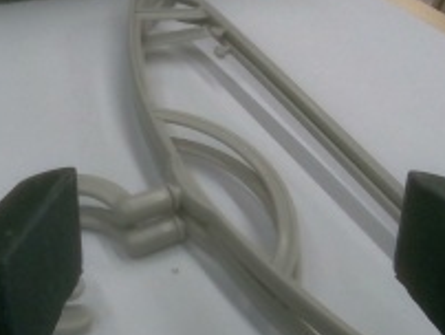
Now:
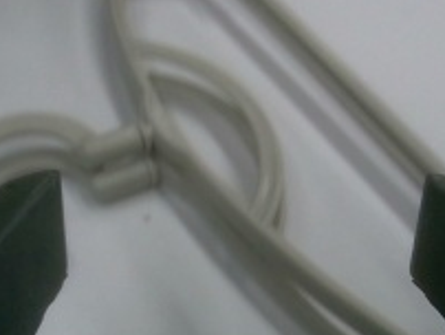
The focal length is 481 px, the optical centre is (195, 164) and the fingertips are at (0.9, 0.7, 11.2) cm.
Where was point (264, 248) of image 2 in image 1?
[282, 293]
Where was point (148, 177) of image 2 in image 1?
[176, 233]
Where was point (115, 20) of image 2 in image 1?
[139, 87]
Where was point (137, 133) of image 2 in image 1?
[167, 193]
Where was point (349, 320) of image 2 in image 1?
out of view
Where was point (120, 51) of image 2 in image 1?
[145, 116]
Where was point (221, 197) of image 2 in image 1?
[241, 247]
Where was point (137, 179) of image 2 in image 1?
[166, 235]
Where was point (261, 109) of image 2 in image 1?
[274, 170]
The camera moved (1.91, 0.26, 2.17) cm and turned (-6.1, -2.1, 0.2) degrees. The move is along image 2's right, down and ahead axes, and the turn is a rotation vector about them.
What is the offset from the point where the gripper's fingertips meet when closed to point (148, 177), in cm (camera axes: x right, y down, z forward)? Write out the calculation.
Match in image 1: (176, 233)
Lens distortion: small
With the camera's turn undone = (176, 233) rotated by (6.1, 2.1, -0.2) degrees = (194, 181)
Parallax in x = 194 - 148 = 46 px
Pixels from centre = 194 - 195 = -1 px
Depth = (focal length · move right - pixels from centre · move ahead) / parallax = (481 · 1.91 - (-1) · 2.17) / 46 = (918.71 - (-2.17)) / 46 = 920.88 / 46 = 20.0 cm
Right of the camera = (x - centre x) · depth / focal length = (148 - 195) · 20.0 / 481 = -2.0 cm
Down from the camera = (y - centre y) · depth / focal length = (177 - 164) · 20.0 / 481 = 0.5 cm
Offset = (right, down, depth) - fingertips = (-2.0, 0.5, 20.0) - (0.9, 0.7, 11.2) = (-2.9, -0.2, 8.8) cm
Would closing now pinch that exact spot? no
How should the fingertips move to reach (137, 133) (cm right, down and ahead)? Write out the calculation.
Match in image 1: (167, 193)
Lens distortion: small
With the camera's turn undone = (167, 193) rotated by (6.1, 2.1, -0.2) degrees = (185, 142)
Parallax in x = 185 - 137 = 48 px
Pixels from centre = 185 - 195 = -10 px
Depth = (focal length · move right - pixels from centre · move ahead) / parallax = (481 · 1.91 - (-10) · 2.17) / 48 = (918.71 - (-21.7)) / 48 = 940.41 / 48 = 19.6 cm
Right of the camera = (x - centre x) · depth / focal length = (137 - 195) · 19.6 / 481 = -2.4 cm
Down from the camera = (y - centre y) · depth / focal length = (133 - 164) · 19.6 / 481 = -1.3 cm
Offset = (right, down, depth) - fingertips = (-2.4, -1.3, 19.6) - (0.9, 0.7, 11.2) = (-3.3, -2.0, 8.4) cm
Would closing now pinch that exact spot? no
